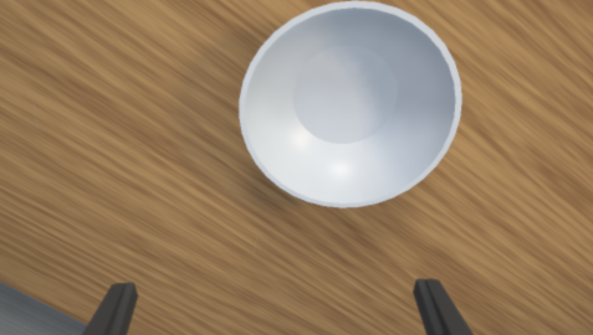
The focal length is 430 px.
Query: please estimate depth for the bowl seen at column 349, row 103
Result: 256 millimetres
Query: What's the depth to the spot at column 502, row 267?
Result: 315 millimetres
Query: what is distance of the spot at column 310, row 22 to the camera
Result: 216 millimetres
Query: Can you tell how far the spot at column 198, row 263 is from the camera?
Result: 326 millimetres
